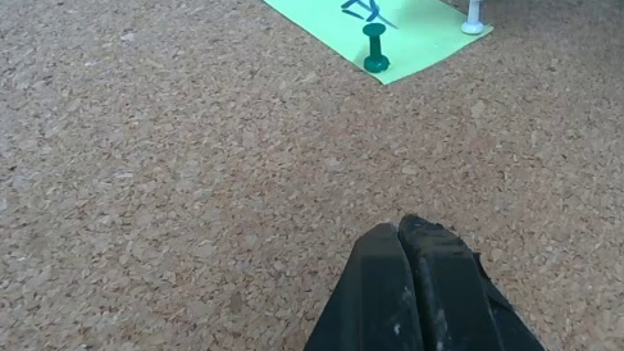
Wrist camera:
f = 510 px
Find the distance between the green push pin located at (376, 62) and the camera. Around 6.0 inches.
